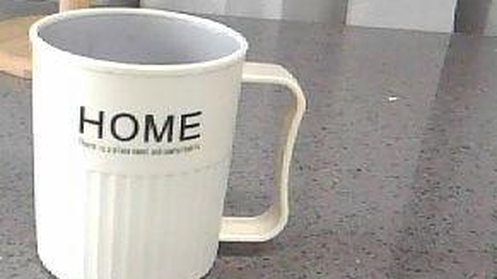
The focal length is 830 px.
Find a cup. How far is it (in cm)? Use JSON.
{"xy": [139, 86], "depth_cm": 28.6}
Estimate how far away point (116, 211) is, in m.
0.308
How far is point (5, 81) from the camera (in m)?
0.543
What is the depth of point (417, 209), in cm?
42.0
